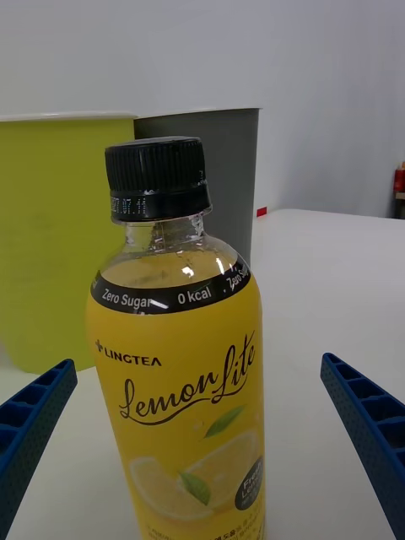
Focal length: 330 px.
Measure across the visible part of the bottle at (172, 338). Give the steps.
True span: about 5.6 cm
Edges: (92, 340), (261, 337)
Span in pixels = sqrt((261 - 92)^2 + (340 - 337)^2) = 169 px
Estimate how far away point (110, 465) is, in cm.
23.3
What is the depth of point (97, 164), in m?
0.271
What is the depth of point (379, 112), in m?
1.110
